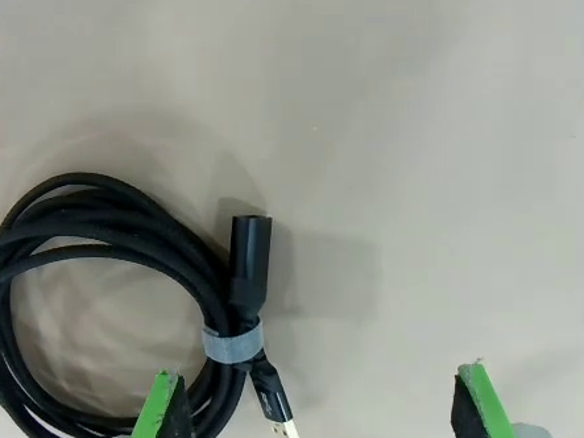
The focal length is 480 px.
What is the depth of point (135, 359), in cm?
18.7
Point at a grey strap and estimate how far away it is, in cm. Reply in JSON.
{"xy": [239, 348], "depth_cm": 16.3}
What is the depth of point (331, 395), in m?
0.203
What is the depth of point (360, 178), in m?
0.172
